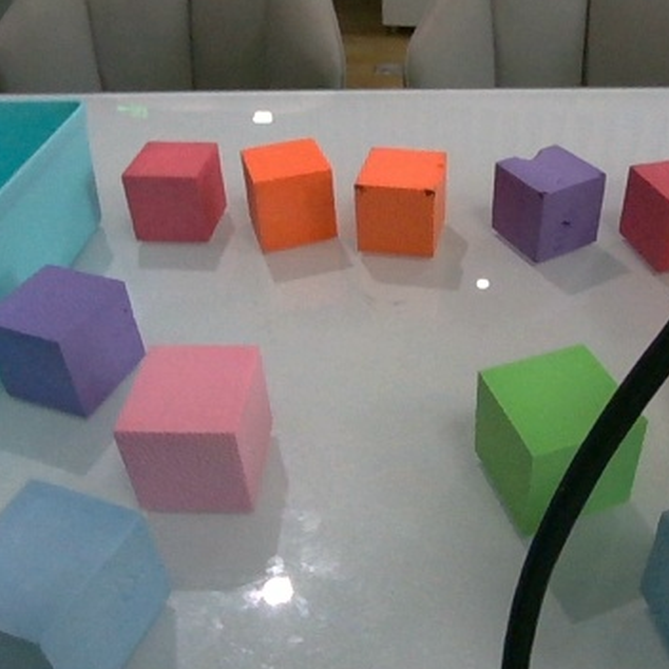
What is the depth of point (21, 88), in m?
1.032
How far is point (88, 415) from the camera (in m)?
0.425
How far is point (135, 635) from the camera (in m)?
0.323
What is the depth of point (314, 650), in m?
0.330
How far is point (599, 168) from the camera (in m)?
0.549
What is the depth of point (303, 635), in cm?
33.6
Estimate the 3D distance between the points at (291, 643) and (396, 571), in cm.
5.9
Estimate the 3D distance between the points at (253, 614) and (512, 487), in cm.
13.6
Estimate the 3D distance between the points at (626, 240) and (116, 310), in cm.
37.2
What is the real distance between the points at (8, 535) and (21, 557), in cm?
1.5
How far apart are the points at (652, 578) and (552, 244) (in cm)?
27.9
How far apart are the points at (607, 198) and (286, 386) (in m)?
0.278
